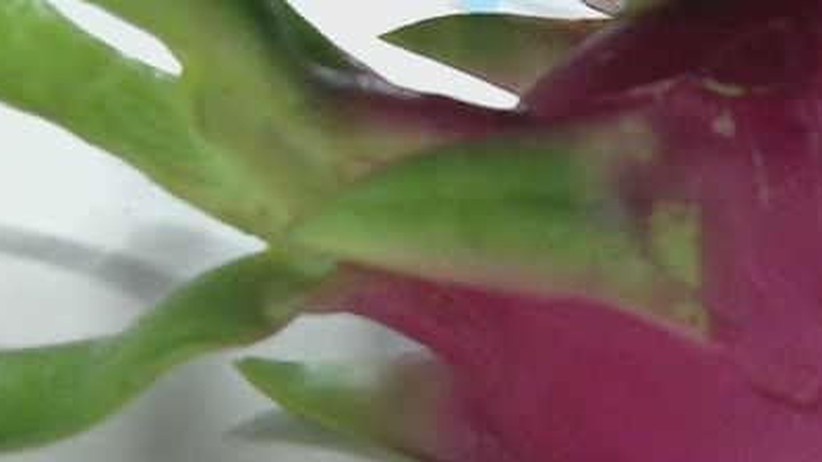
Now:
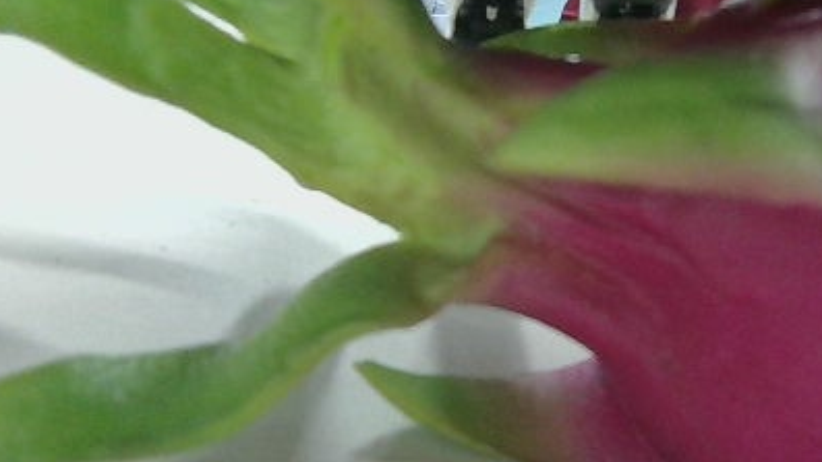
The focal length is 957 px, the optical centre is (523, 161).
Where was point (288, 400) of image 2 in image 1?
[161, 403]
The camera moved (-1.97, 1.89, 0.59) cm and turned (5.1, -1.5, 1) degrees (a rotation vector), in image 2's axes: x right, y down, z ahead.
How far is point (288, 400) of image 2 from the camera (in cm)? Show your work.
In image 1: (161, 403)
Lens distortion: small
Corrected for the turn = (161, 403) rotated by (-5.1, 1.5, -1) degrees = (185, 499)
Shift in x = 185 - 288 = -103 px
Pixels from centre = 185 - 523 = -338 px
Depth = (focal length × move right - pixels from centre × move ahead) / shift = (957 × (-1.97) - (-338) × 0.59) / (-103) = (-1885.29 - (-199.42)) / (-103) = -1685.87 / (-103) = 16.4 cm
